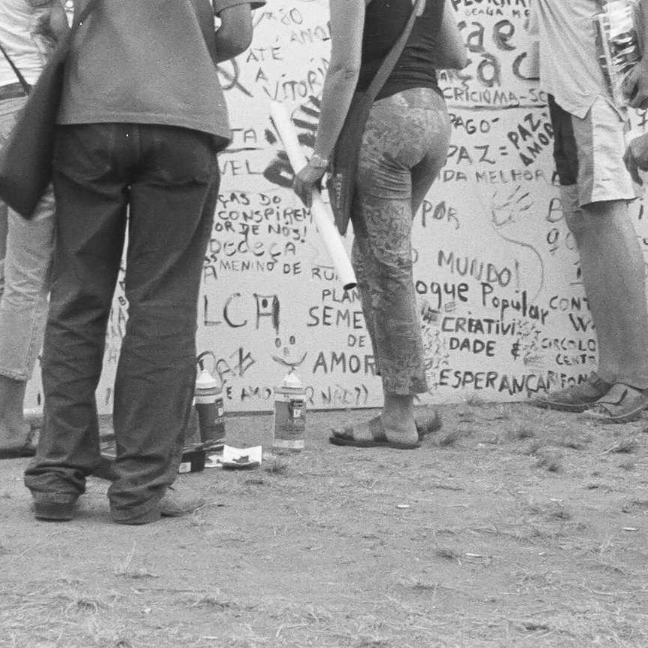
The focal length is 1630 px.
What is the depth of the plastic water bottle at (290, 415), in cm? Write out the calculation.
Opposite edges: (292, 370), (288, 451)
True size: about 26.4 cm
Size in the image = sqrt((292 - 288)^2 + (451 - 370)^2) = 81 px
Depth = focal length * true size / size in the image = 1630 * 26.4 / 81 = 531.3 cm
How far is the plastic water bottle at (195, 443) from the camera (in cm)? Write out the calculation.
Opposite edges: (193, 405), (193, 472)
True size: about 20.5 cm
Size in the image = 472 - 405 = 67 px
Depth = focal length * true size / size in the image = 1630 * 20.5 / 67 = 498.7 cm
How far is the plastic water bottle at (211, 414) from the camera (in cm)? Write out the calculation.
Opposite edges: (207, 368), (211, 452)
True size: about 26.5 cm
Size in the image = sqrt((211 - 207)^2 + (452 - 368)^2) = 84 px
Depth = focal length * true size / size in the image = 1630 * 26.5 / 84 = 514.2 cm
